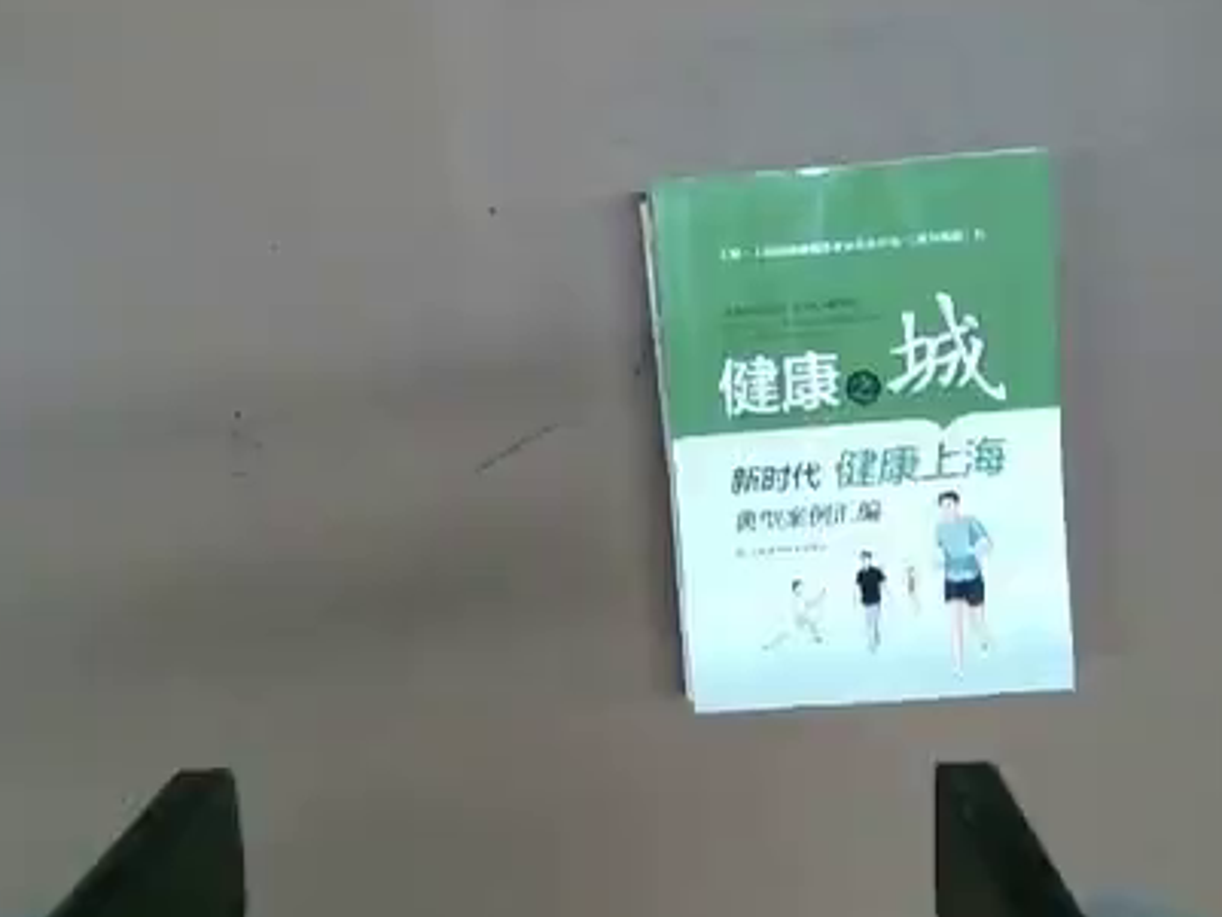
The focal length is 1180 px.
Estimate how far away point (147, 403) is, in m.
0.560
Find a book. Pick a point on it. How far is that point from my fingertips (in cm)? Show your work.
Where the fingertips would meet: pixel (597, 772), depth ≈ 15.6 cm
Book: pixel (851, 315), depth ≈ 51.3 cm
Ahead = object depth - fingertip depth = 51.3 - 15.6 = 35.7 cm
Right of the fingertips ≈ 9.1 cm
Down from the fingertips ≈ -7.3 cm
Total distance = √(ahead² + right² + down²) = √(35.7² + 9.1² + (-7.3)²) = 37.6 cm
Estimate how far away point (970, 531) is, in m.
0.525
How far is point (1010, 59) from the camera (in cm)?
54.6
